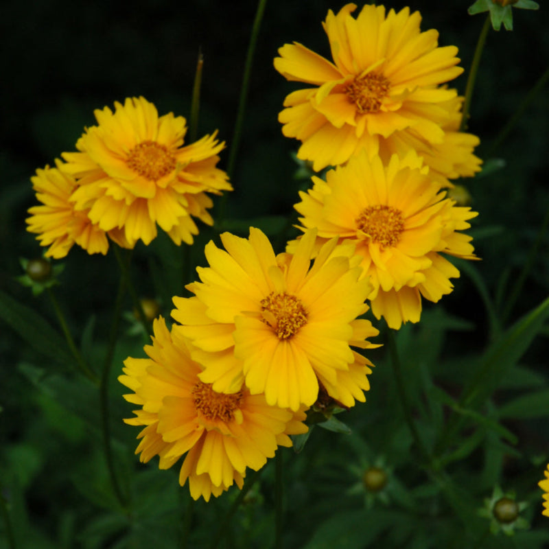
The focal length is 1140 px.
Prompt: need width of the yellow flower head near x=372, y=89
Response: 2.2 in.

Prompt: what is distance of the yellow flower head near x=372, y=89 to the camera
Response: 13.7 in.

Prompt: What's the biggest dimension of the orange flower center near x=215, y=402?
Response: 0.5 in.

